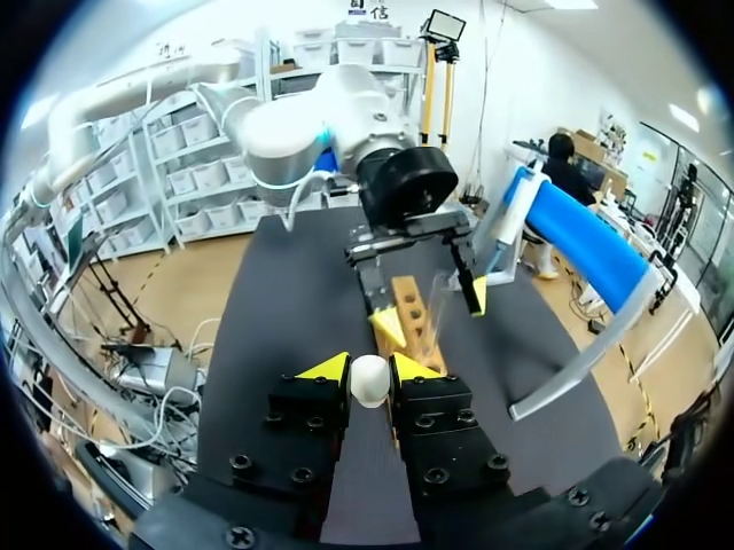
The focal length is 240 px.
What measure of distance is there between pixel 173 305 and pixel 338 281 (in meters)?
1.723

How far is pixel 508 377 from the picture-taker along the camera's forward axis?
319mm

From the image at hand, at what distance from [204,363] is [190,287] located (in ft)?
2.611

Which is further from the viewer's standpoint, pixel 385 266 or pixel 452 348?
pixel 385 266

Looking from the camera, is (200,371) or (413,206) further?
(200,371)

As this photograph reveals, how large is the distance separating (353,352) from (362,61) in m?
1.852

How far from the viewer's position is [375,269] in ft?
0.723

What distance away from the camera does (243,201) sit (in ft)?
6.107

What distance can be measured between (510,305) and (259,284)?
1.769 ft

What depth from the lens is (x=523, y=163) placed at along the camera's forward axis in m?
1.834

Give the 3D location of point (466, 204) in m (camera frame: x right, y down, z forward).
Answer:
(1.070, -0.716, 2.542)

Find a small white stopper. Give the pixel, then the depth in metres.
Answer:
[369,382], 0.103 metres

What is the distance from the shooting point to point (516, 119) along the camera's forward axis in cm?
203.6

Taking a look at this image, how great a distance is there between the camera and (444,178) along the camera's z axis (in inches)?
7.04

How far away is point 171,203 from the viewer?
1.635 metres

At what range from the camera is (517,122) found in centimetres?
205.5

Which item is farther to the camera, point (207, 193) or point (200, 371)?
point (207, 193)

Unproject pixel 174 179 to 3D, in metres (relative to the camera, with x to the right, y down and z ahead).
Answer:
(-1.780, -0.798, 1.537)
